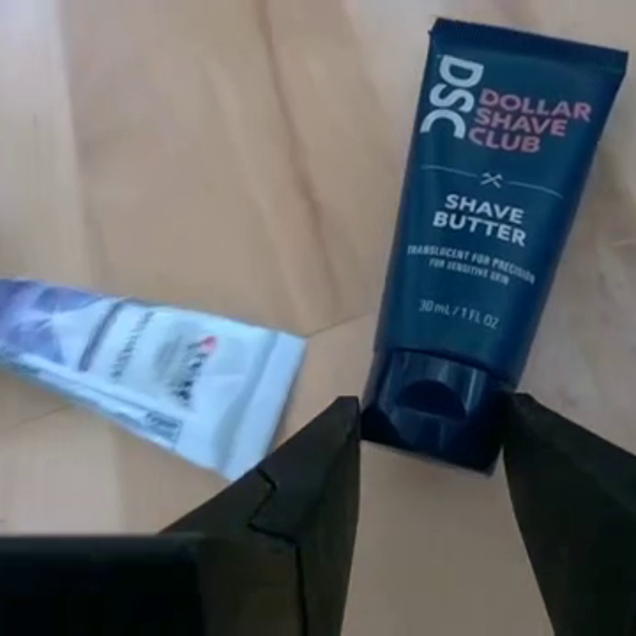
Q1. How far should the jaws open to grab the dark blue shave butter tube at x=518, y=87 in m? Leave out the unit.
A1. 0.033

